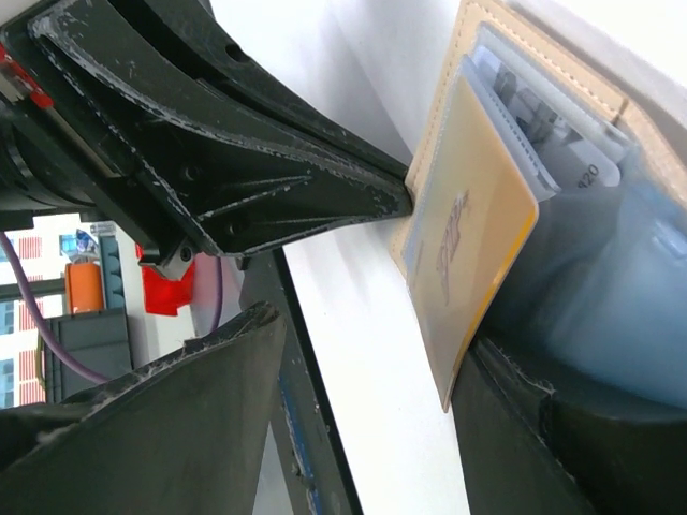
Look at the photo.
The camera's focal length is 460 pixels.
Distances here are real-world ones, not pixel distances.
Query: need distance the spot at (363, 446) to the spot at (526, 216)
Answer in a sentence.
Result: It's about 0.200 m.
Query: need distance the spot at (250, 354) to the spot at (238, 104)
Answer in a sentence.
Result: It's about 0.090 m.
Query: need distance the spot at (284, 164) to the spot at (429, 105)
Answer in a sentence.
Result: It's about 0.055 m.
Query: Along the viewing direction, how far away is the spot at (284, 164)? Answer in a sentence.
Result: Its depth is about 0.164 m.
Query: For this image, determine the depth of the spot at (140, 120). Tell me briefly.
Result: About 0.157 m.
